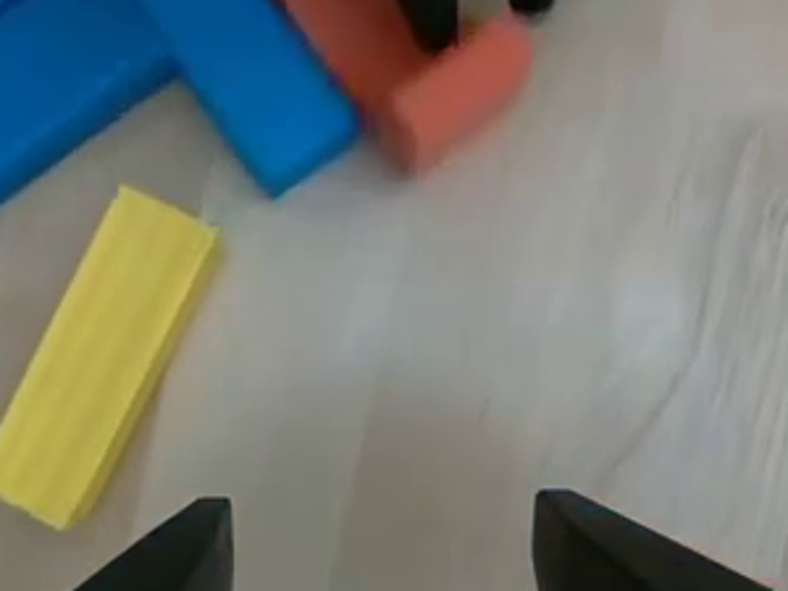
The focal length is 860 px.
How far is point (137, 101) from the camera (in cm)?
19.3
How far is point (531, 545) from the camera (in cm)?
9.8
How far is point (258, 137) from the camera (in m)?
0.178
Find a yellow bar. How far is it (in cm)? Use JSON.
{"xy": [98, 355], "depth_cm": 18.0}
